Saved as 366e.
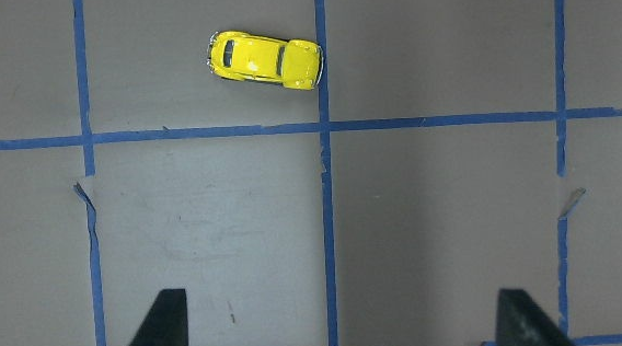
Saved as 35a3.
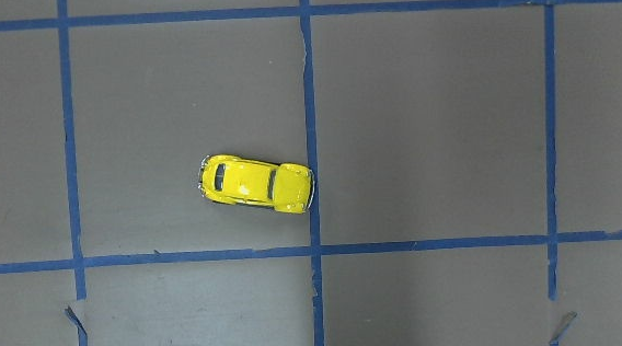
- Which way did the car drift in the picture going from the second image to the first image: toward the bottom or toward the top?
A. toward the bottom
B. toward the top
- B. toward the top
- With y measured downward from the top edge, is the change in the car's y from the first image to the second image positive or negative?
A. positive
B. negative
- A. positive
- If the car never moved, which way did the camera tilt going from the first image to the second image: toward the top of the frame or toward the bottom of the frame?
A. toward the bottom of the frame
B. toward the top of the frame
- B. toward the top of the frame
